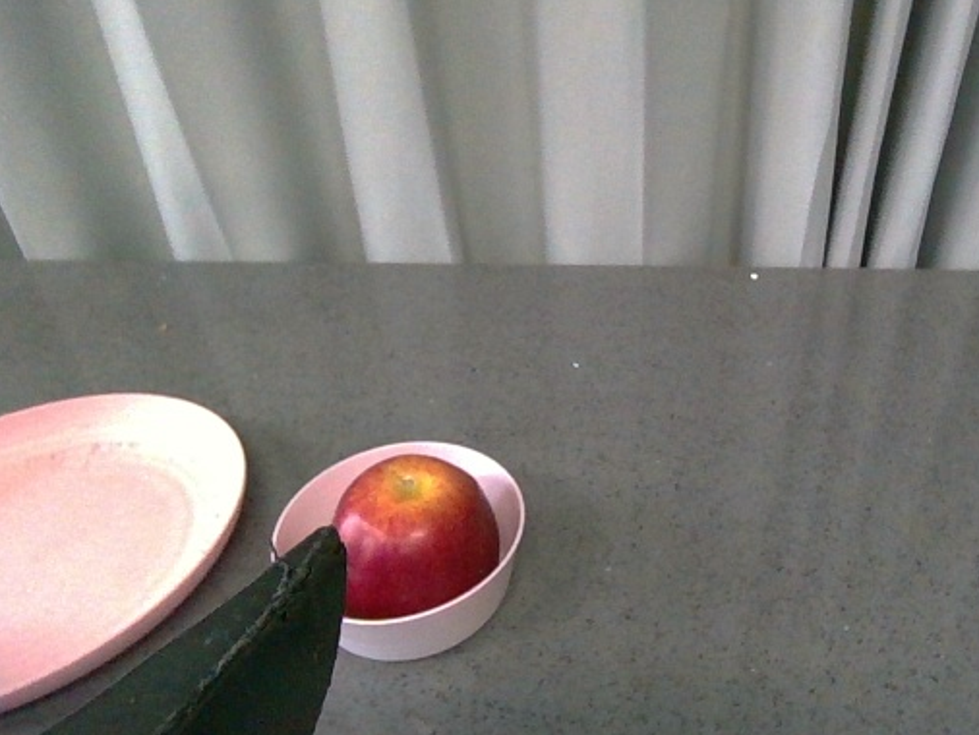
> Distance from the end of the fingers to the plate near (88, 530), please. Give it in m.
0.440 metres
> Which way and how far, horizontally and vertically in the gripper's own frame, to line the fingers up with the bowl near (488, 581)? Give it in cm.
5.9 centimetres left and 18.5 centimetres down
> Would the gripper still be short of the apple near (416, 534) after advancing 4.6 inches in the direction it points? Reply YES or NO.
YES
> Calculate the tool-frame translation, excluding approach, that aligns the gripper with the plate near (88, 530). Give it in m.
0.293 metres left and 0.216 metres down
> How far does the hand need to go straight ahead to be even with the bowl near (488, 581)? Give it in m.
0.179 metres
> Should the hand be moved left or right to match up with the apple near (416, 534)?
left
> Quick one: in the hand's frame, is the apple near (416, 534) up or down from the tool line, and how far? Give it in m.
0.157 metres down
